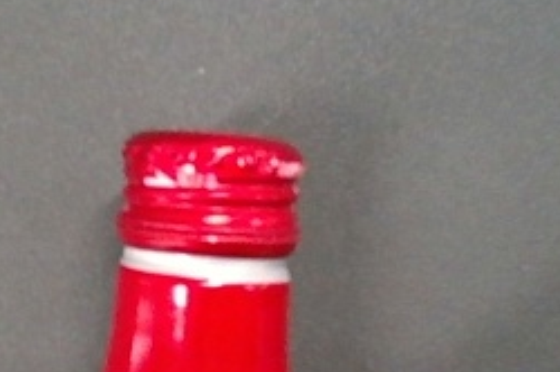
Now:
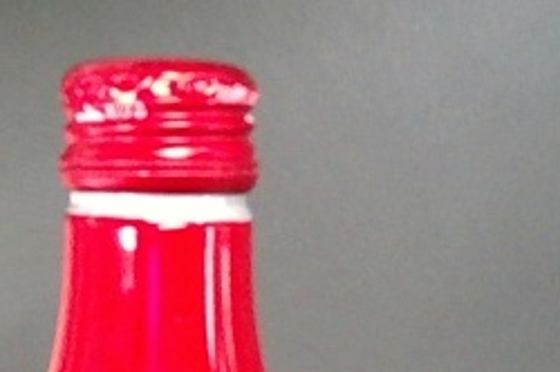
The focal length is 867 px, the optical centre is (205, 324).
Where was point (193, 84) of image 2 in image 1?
moved
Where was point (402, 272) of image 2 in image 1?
[539, 107]
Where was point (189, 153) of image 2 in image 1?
moved
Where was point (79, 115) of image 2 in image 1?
moved
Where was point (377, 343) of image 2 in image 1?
[511, 296]
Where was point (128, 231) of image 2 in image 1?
moved
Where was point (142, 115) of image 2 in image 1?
moved
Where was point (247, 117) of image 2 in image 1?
moved
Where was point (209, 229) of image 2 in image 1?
moved
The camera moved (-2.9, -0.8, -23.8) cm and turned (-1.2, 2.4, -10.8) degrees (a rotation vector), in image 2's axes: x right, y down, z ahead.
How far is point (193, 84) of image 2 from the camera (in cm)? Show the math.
In image 1: it moved, so can't triangulate
Estimated depth ≈ 11.1 cm
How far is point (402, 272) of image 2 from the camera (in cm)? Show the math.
In image 1: (539, 107)
Lens distortion: small
Without the rotation = (539, 107) rotated by (1.2, -2.4, 10.8) degrees = (535, 154)
Disparity in x = 535 - 402 = 133 px
Pixels from centre = 535 - 205 = 330 px
Depth = (focal length * move right - pixels from centre * move ahead) / disparity = (867 * (-2.9) - 330 * (-23.8)) / 133 = (-2514.3 - (-7854)) / 133 = 5339.7 / 133 = 40.1 cm
